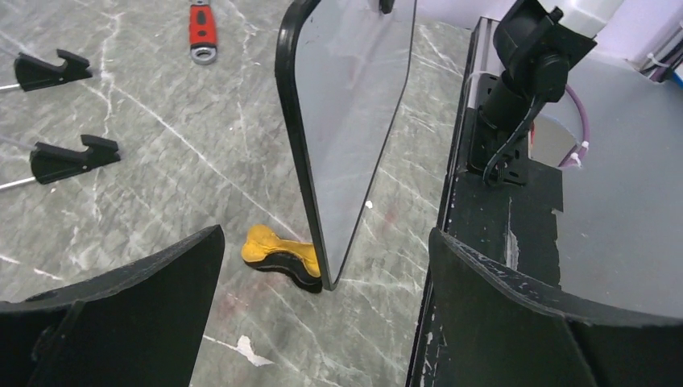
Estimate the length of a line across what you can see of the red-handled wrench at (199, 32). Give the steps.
True size: about 3.5 cm
Endpoints: (189, 32), (216, 32)
Apparent size = 216 - 189 = 27 px
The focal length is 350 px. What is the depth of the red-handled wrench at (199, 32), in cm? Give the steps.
Depth = focal length * true size / apparent size = 350 * 3.5 / 27 = 45.4 cm
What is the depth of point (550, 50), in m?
0.333
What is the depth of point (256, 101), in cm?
43.3
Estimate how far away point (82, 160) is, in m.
0.333
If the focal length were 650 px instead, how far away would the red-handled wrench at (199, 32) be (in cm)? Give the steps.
Depth = focal length * true size / apparent size = 650 * 3.5 / 27 = 84.3 cm
